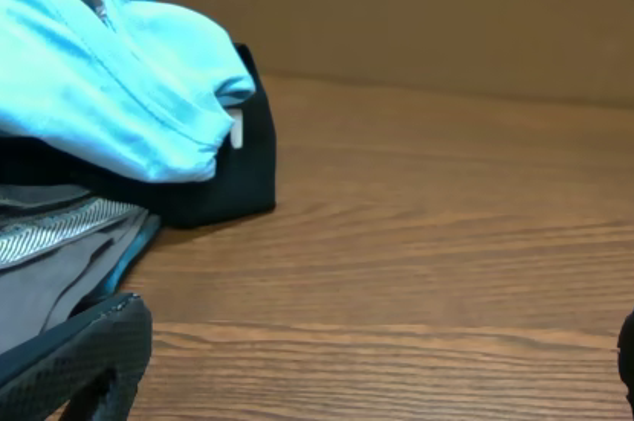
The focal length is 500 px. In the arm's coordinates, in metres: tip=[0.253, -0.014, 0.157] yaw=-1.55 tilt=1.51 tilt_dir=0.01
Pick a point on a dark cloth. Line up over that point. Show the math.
Dark cloth: at (9, 160)
Spot straight below the gripper: below the image
Gap right in the image ≈ -0.196 m
Gap up in the image ≈ 0.163 m
Image right, in the arm's axes = (cos(yaw), sin(yaw)) = (cos(-1.55), sin(-1.55)) = (0.021, -1.000)
Image up, in the arm's axes = (-sin(yaw), cos(yaw)) = (1.000, 0.021)
Move = gap right × image right + gap up × image up = -0.196 × (0.021, -1.000) + 0.163 × (1.000, 0.021) = (0.159, 0.199) m
New position = tip + move = (0.253, -0.014) + (0.159, 0.199) = (0.412, 0.185) m
Length of the move = √(0.159² + 0.199²) = 0.255 m
Lined up before moving (within 0.02 m)? 0.255 ≥ 0.02, so no
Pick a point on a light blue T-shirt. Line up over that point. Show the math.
Light blue T-shirt: at (46, 54)
Spot straight below the gripper: below the image
Gap right in the image ≈ -0.179 m
Gap up in the image ≈ 0.186 m
Image right, in the arm's axes = (cos(yaw), sin(yaw)) = (cos(-1.55), sin(-1.55)) = (0.021, -1.000)
Image up, in the arm's axes = (-sin(yaw), cos(yaw)) = (1.000, 0.021)
Move = gap right × image right + gap up × image up = -0.179 × (0.021, -1.000) + 0.186 × (1.000, 0.021) = (0.182, 0.183) m
New position = tip + move = (0.253, -0.014) + (0.182, 0.183) = (0.435, 0.169) m
Length of the move = √(0.182² + 0.183²) = 0.258 m
Lined up before moving (within 0.02 m)? 0.258 ≥ 0.02, so no
